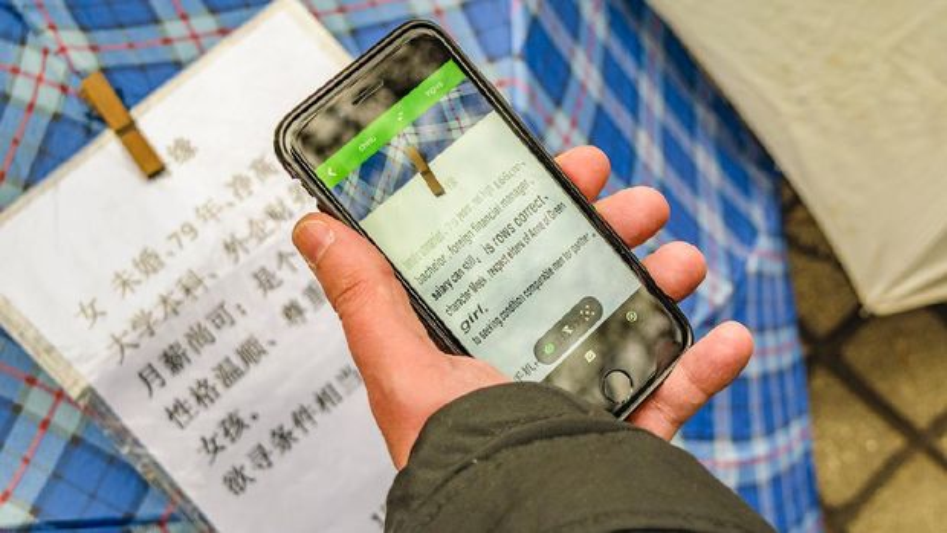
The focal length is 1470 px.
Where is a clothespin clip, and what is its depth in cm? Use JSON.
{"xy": [121, 122], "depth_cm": 77.4}
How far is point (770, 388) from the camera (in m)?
0.901
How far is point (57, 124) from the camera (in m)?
0.776
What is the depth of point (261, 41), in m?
0.800
